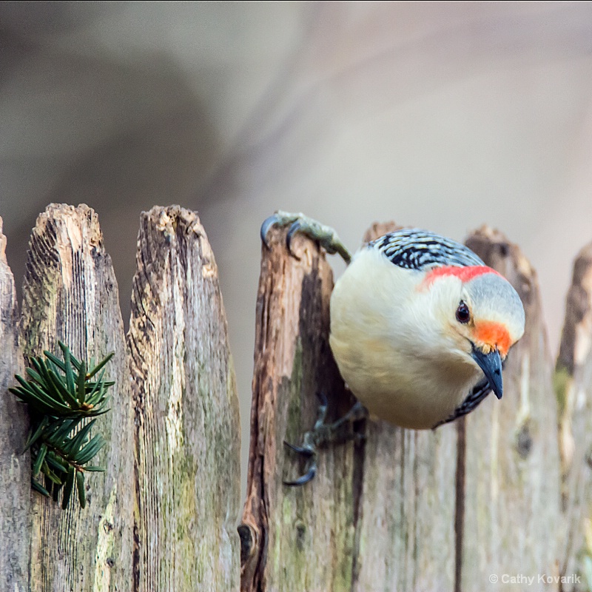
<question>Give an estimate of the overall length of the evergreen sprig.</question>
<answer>6.0 centimetres</answer>
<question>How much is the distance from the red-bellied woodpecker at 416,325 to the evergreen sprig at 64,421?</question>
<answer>16.9 centimetres</answer>
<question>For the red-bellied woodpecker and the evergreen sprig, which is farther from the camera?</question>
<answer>The red-bellied woodpecker</answer>
